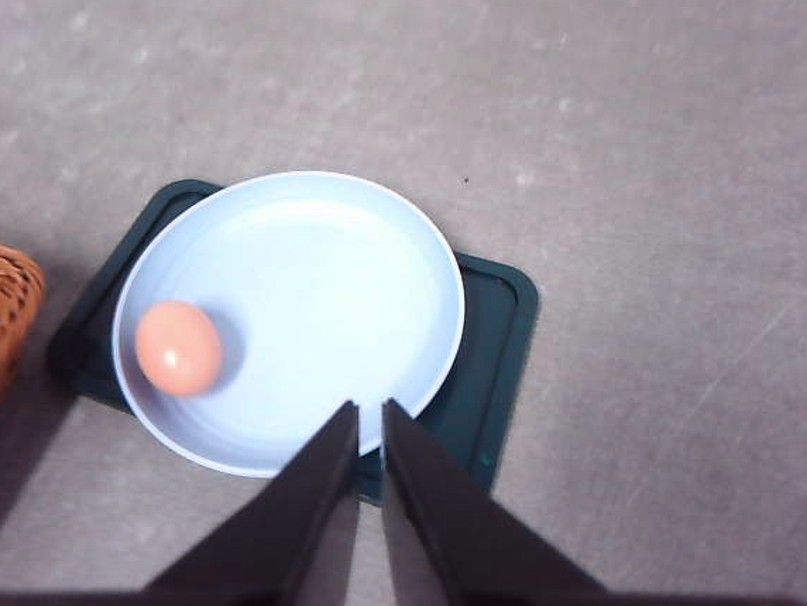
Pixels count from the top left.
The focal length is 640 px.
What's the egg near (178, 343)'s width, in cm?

4.4 cm

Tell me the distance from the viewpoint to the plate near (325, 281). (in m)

0.397 m

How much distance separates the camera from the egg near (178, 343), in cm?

33.7 cm

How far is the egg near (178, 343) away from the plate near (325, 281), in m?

0.100 m

